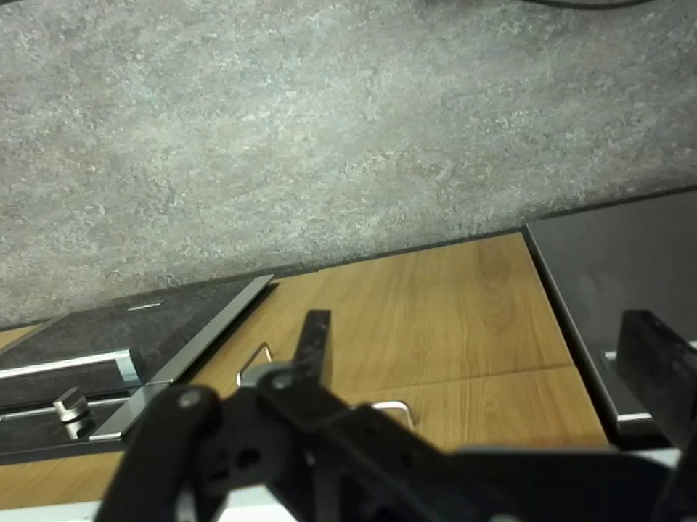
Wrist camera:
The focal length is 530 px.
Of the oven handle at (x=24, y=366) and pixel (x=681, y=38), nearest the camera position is the oven handle at (x=24, y=366).
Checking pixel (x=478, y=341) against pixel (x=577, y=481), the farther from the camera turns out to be pixel (x=478, y=341).
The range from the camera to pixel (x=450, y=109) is 1.19 metres.
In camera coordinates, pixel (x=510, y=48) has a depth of 1.12 metres.
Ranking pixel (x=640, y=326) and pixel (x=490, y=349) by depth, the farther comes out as pixel (x=490, y=349).
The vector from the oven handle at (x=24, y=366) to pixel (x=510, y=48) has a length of 1.09 metres.
